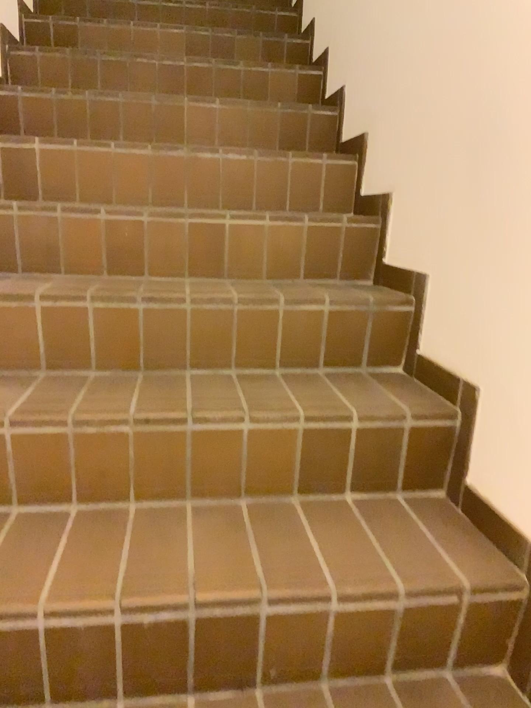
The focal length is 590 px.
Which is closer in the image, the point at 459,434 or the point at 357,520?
the point at 357,520

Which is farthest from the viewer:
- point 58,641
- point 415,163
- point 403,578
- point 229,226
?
point 229,226

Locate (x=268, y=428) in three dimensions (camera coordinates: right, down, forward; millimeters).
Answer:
(7, 155, 1108)

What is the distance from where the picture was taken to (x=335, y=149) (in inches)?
77.4

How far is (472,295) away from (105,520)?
0.80 meters

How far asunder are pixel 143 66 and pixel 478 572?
6.83ft

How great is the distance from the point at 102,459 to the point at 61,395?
20cm

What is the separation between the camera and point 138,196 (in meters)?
1.72

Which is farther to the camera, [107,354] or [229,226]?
[229,226]

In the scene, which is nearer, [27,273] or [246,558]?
[246,558]

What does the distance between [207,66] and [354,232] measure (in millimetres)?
1176

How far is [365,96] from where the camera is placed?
5.81 ft

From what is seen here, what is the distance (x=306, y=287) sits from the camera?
56.9 inches

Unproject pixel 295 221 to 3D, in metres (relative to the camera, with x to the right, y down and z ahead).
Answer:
(0.08, -0.33, 1.57)

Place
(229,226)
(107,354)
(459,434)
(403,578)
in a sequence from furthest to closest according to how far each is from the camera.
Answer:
1. (229,226)
2. (107,354)
3. (459,434)
4. (403,578)

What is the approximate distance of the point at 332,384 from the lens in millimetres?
1337

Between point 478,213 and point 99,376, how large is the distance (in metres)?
0.85

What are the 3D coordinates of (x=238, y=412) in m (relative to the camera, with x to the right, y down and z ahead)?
(-0.05, 0.13, 1.15)

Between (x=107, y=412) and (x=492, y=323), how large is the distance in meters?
0.73

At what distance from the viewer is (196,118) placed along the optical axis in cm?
203

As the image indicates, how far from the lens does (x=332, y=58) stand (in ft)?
7.19

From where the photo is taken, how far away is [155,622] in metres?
0.85

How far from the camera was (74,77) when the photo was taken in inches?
82.6
